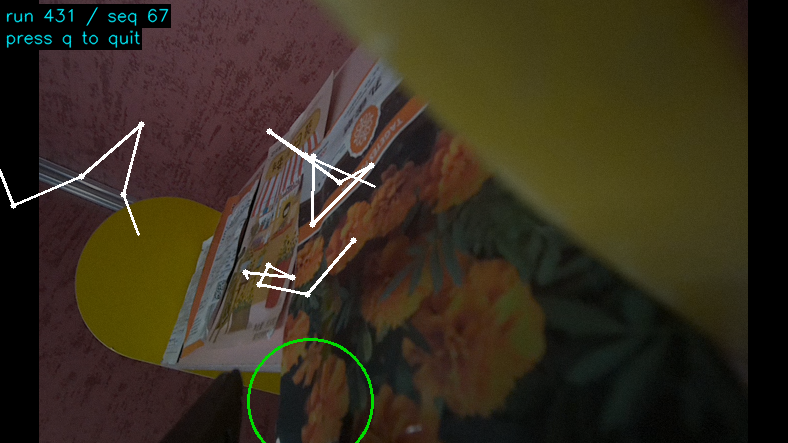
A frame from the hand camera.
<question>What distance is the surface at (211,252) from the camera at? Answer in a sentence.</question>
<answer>From the lens, the surface at (211,252) is about 351 millimeters away.</answer>
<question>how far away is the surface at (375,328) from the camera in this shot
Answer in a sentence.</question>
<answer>In this image, the depth of the surface at (375,328) is roughly 99 millimeters.</answer>
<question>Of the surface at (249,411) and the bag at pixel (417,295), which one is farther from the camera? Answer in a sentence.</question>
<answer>Seen from the camera, of the bag at pixel (417,295) and the surface at (249,411) the further one is the surface at (249,411).</answer>
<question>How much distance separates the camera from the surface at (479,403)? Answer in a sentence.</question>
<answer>The distance between the lens and the surface at (479,403) is 71 millimeters.</answer>
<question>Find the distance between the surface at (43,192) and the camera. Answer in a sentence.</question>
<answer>The distance from the camera to the surface at (43,192) is 610 millimeters.</answer>
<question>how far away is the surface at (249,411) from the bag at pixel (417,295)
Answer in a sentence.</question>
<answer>Taking depth into account, the bag at pixel (417,295) and the surface at (249,411) are 846 millimeters apart.</answer>
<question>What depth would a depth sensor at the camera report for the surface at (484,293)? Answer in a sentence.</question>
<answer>The z-distance from the camera to the surface at (484,293) is 78 millimeters.</answer>
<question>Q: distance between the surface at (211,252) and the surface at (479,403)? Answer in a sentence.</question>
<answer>The actual distance between the surface at (211,252) and the surface at (479,403) is close to 354 millimeters.</answer>
